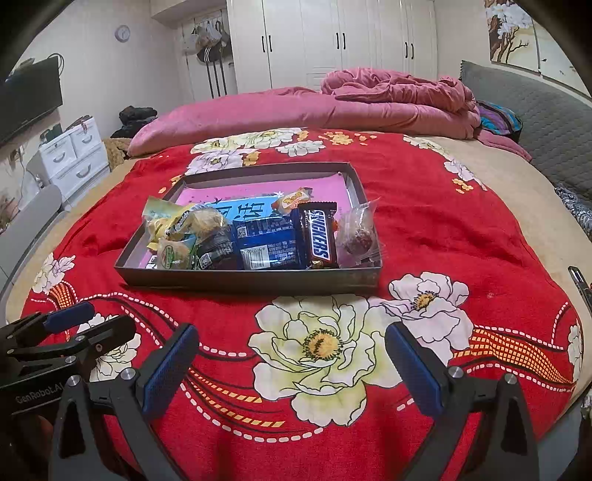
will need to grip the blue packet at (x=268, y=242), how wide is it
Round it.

~6 cm

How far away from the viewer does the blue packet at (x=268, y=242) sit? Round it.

~21 cm

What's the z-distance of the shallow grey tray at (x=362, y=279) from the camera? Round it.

~20 cm

